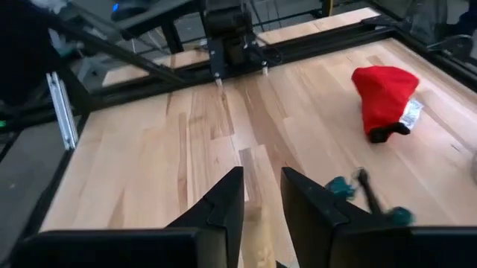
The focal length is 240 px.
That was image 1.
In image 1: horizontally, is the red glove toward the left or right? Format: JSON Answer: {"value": "right"}
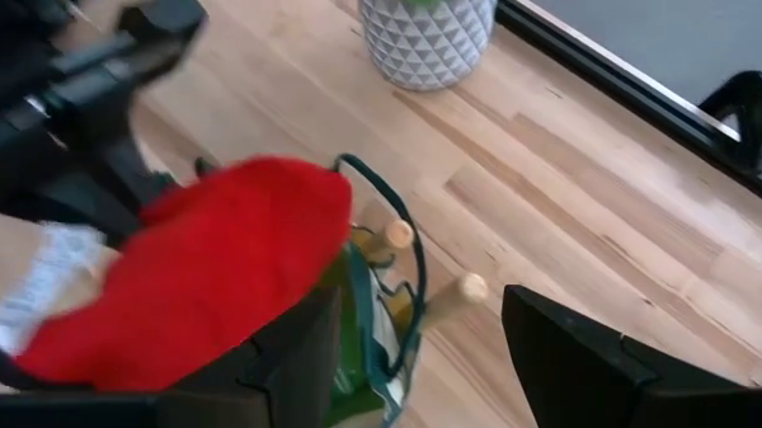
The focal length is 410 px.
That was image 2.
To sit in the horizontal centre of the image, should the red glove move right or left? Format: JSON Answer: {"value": "right"}
